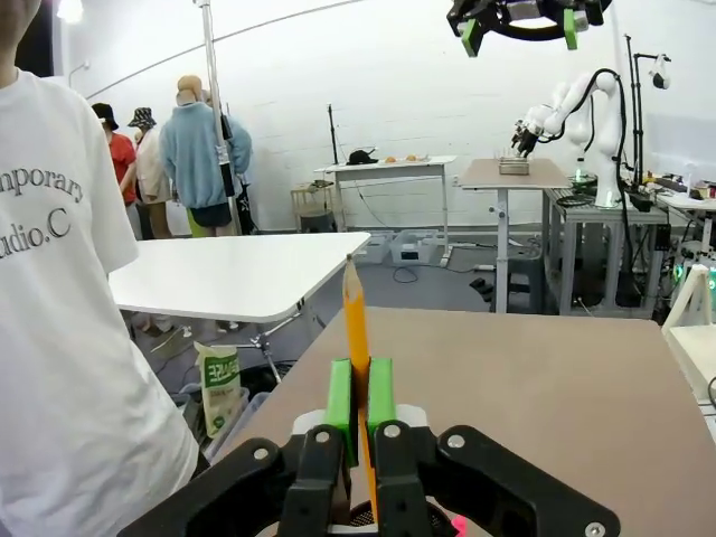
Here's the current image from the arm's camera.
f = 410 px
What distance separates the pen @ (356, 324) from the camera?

15 centimetres

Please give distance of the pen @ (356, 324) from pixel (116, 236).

51 centimetres

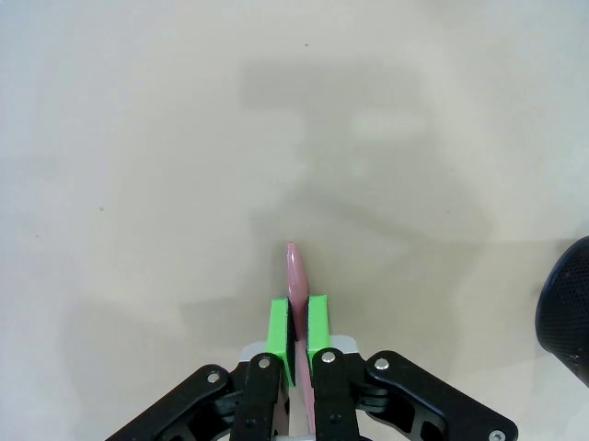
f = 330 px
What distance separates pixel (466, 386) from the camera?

17 centimetres

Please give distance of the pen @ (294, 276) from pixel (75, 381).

18 centimetres

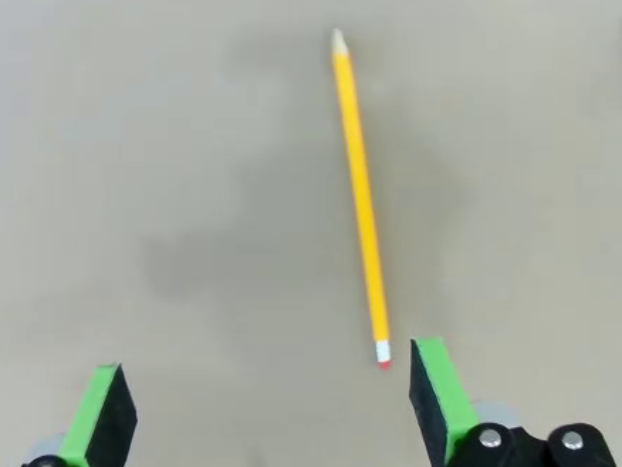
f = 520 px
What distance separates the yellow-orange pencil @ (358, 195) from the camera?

26 centimetres

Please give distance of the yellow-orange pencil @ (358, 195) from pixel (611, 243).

16 centimetres

